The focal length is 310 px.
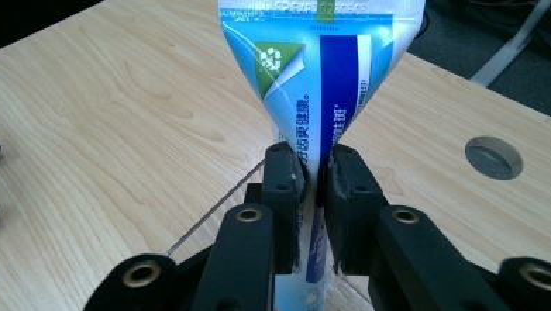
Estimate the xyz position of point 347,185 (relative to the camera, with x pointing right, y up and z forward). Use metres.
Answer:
(0.019, -0.008, 0.079)

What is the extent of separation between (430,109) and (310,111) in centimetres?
27.2

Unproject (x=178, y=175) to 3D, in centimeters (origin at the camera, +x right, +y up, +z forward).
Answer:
(-9.0, -1.8, 28.5)

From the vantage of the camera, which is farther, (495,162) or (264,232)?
(495,162)

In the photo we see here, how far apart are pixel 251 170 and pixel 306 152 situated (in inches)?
7.54

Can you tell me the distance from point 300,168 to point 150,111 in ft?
0.927

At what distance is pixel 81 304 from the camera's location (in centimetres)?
22.7

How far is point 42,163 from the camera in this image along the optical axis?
0.303 m

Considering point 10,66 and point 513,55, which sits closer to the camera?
point 10,66

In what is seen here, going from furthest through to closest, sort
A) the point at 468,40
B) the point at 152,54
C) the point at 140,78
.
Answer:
the point at 468,40 → the point at 152,54 → the point at 140,78

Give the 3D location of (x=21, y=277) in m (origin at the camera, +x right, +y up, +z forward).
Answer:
(-0.197, -0.095, 0.242)

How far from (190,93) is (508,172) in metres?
0.325

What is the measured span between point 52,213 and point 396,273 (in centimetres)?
30.6

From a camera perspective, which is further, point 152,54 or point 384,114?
point 152,54

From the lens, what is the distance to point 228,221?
7.0 cm

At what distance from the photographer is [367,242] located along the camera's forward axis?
0.254 feet

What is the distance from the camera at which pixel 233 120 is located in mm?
320

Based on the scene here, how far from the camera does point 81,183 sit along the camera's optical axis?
0.287 meters

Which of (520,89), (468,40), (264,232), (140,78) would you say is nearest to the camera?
(264,232)

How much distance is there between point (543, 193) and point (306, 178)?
0.881 feet

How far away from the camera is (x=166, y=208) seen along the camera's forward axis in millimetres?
266

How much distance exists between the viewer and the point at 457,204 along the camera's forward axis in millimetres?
251

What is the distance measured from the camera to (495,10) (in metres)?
1.448
